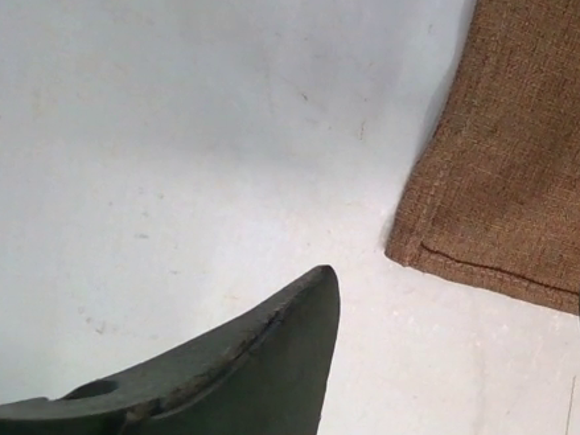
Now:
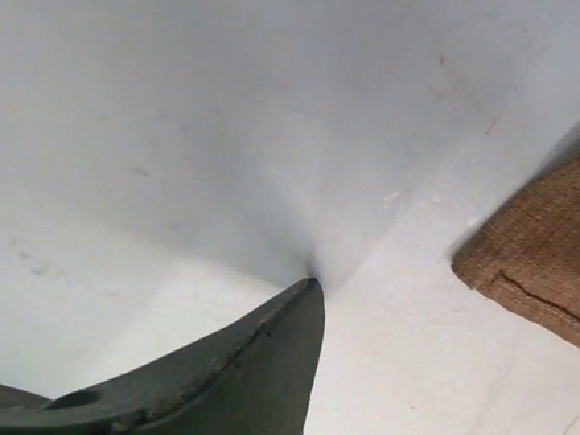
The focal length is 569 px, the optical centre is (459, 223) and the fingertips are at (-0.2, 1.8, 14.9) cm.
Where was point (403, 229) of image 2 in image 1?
[335, 231]
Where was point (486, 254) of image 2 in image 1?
[403, 234]
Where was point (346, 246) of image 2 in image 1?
[301, 257]
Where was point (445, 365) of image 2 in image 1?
[424, 347]
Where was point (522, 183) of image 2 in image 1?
[408, 170]
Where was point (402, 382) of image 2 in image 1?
[395, 372]
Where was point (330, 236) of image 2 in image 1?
[286, 251]
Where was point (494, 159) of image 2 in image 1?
[376, 156]
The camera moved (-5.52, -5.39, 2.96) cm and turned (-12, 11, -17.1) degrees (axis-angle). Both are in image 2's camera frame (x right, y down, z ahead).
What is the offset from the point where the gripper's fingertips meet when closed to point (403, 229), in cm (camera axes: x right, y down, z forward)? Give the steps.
Same point in image 1: (335, 231)
Lens distortion: small
Without the rotation = (335, 231) rotated by (12, -11, 17.1) degrees = (232, 50)
Shift in y = 50 - 229 = -179 px
Pixels from centre = 50 - 223 = -173 px
Depth = (focal length × move down - pixels from centre × move ahead) / shift = (569 × (-5.39) - (-173) × 2.96) / (-179) = (-3066.91 - (-512.08)) / (-179) = -2554.83 / (-179) = 14.3 cm
Right of the camera = (x - centre x) × depth / focal length = (403 - 459) × 14.3 / 569 = -1.4 cm
Down from the camera = (y - centre y) × depth / focal length = (229 - 223) × 14.3 / 569 = 0.2 cm
Offset = (right, down, depth) - fingertips = (-1.4, 0.2, 14.3) - (-0.2, 1.8, 14.9) = (-1.2, -1.6, -0.6) cm
Between the fingers? maybe
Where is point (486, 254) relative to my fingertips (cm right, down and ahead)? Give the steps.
Same point in image 1: (403, 234)
Lens distortion: small
Without the rotation = (403, 234) rotated by (12, -11, 17.1) degrees = (306, 78)
Shift in x = 306 - 486 = -180 px
Pixels from centre = 306 - 459 = -153 px
Depth = (focal length × move right - pixels from centre × move ahead) / shift = (569 × (-5.52) - (-153) × 2.96) / (-180) = (-3140.88 - (-452.88)) / (-180) = -2688 / (-180) = 14.9 cm
Right of the camera = (x - centre x) × depth / focal length = (486 - 459) × 14.9 / 569 = 0.7 cm
Down from the camera = (y - centre y) × depth / focal length = (254 - 223) × 14.9 / 569 = 0.8 cm
Offset = (right, down, depth) - fingertips = (0.7, 0.8, 14.9) - (-0.2, 1.8, 14.9) = (0.9, -1.0, 0.0) cm
Between the fingers? maybe
